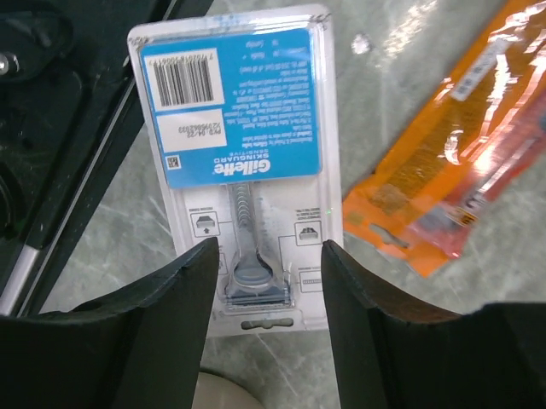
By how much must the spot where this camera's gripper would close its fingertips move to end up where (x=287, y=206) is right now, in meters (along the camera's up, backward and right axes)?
(0.016, -0.053, 0.010)

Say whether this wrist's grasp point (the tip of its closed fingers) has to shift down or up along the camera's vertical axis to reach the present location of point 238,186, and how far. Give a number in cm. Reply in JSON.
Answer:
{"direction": "up", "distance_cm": 2.8}

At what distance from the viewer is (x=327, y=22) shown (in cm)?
16.6

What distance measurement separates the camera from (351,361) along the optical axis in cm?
7.9

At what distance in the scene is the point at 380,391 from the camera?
6.4cm

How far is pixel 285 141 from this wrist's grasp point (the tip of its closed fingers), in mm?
52

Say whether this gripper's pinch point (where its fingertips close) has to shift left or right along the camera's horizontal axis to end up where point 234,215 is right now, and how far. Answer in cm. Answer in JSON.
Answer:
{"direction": "left", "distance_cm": 2.2}

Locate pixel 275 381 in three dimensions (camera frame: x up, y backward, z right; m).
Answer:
(-0.137, -0.255, -0.003)

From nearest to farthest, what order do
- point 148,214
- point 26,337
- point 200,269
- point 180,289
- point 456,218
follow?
point 26,337
point 180,289
point 200,269
point 456,218
point 148,214

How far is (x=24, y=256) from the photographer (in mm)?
220

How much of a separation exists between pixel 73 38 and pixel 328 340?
0.24m

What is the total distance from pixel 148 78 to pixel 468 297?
0.23 meters

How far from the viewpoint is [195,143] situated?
168mm

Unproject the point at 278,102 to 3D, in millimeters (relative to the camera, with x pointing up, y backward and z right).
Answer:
(48, -160, 0)

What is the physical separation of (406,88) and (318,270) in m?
0.12

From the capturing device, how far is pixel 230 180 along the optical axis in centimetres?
17.4

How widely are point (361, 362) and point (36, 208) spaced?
0.709 feet

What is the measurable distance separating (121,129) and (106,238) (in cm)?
7.3

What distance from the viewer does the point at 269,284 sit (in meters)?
0.22

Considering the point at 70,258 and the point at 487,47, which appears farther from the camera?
the point at 70,258

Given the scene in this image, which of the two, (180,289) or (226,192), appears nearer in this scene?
(180,289)

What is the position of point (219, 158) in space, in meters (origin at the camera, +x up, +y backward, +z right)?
(0.023, -0.170, -0.030)

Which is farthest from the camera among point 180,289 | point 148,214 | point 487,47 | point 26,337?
point 148,214

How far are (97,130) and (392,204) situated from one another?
0.560ft

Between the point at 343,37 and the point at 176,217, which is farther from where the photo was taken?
the point at 176,217

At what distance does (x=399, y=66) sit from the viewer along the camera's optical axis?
0.567 ft

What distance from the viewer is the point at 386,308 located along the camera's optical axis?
0.237 feet
